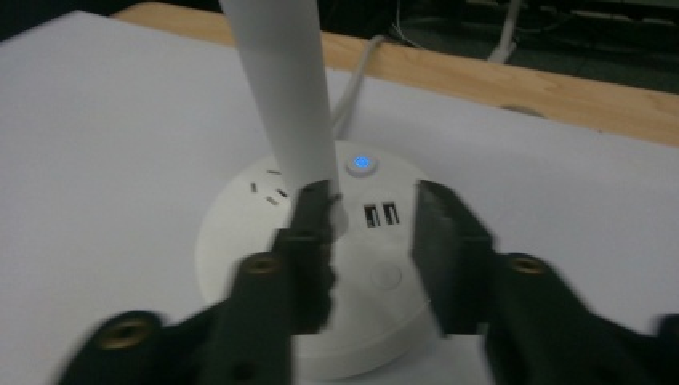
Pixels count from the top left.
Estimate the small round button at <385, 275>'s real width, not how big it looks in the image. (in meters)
0.012 meters
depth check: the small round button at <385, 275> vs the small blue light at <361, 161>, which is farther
The small blue light
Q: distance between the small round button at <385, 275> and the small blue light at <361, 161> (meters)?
0.062 meters
